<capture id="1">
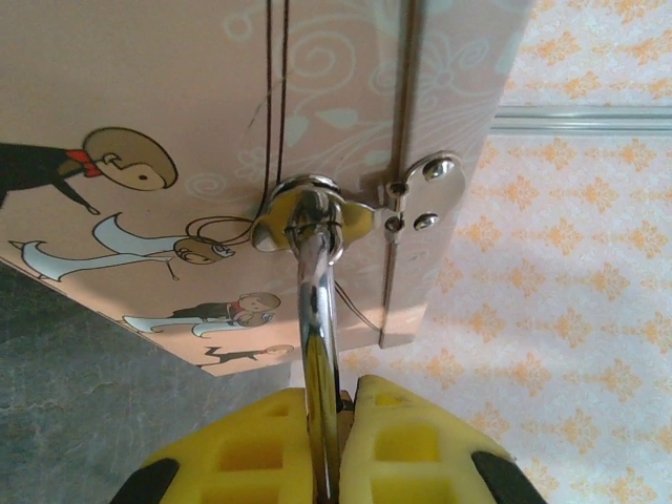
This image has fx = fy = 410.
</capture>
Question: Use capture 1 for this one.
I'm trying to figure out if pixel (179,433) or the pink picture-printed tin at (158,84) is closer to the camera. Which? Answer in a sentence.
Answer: The pink picture-printed tin at (158,84) is closest.

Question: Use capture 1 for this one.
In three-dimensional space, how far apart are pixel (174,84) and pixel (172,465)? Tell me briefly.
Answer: About 0.054 m.

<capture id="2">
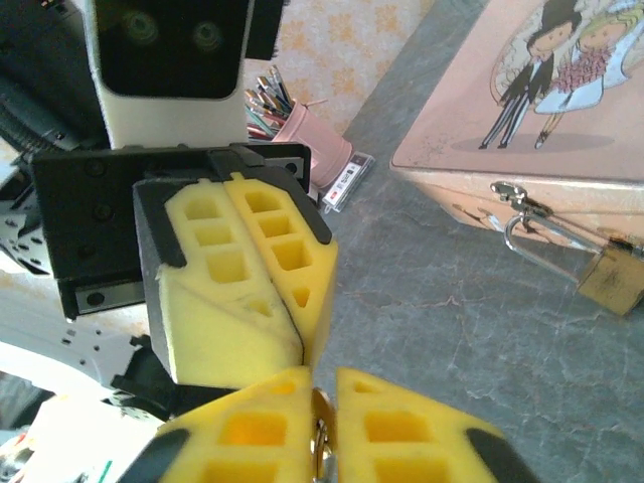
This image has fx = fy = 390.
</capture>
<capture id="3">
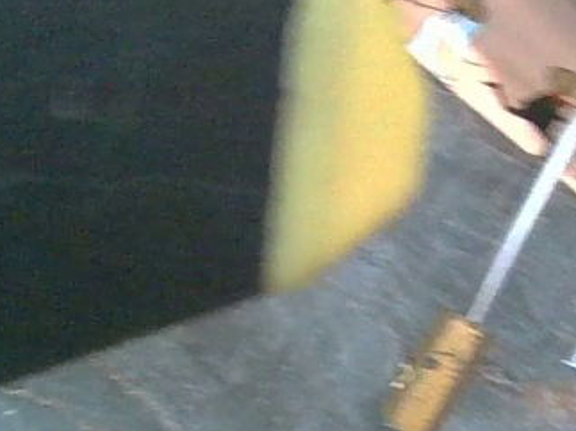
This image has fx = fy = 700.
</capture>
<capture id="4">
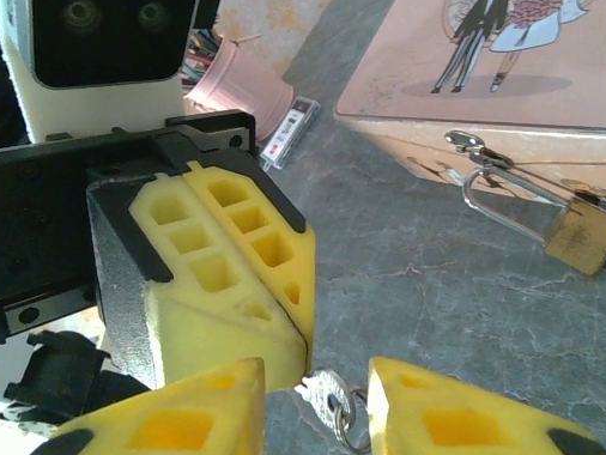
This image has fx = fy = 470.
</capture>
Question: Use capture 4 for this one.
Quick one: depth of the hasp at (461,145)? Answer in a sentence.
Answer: The camera is 0.225 m from the hasp at (461,145).

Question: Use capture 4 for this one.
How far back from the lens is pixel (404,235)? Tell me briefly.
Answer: 0.337 m or so.

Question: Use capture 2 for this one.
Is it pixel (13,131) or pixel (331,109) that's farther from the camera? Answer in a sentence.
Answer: Pixel (331,109) is deeper.

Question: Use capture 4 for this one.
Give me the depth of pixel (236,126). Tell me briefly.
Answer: Close to 0.182 m.

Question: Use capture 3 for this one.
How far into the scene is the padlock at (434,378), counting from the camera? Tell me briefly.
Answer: Depth: 0.132 m.

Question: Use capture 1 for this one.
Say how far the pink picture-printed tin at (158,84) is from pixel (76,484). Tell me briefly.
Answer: 0.173 m

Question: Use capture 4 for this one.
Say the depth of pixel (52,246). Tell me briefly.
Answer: Depth: 0.142 m.

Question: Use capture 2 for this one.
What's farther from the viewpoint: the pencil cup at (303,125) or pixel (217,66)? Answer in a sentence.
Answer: The pencil cup at (303,125) is further away.

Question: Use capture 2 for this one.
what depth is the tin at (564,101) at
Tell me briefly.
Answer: Maybe 0.202 m.

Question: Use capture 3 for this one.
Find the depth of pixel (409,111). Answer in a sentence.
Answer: Pixel (409,111) sits about 0.077 m away.

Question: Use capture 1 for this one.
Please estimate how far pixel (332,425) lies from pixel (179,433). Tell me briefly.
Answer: 0.216 m

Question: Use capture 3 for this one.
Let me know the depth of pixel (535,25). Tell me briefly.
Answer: Maybe 0.147 m.

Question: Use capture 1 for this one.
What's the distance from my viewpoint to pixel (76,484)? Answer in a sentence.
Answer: It's about 0.160 m away.

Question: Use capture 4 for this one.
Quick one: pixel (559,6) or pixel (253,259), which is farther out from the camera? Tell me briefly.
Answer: Pixel (559,6), I'd say.

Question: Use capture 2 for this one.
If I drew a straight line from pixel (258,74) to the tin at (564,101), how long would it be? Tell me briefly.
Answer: About 0.579 m apart.

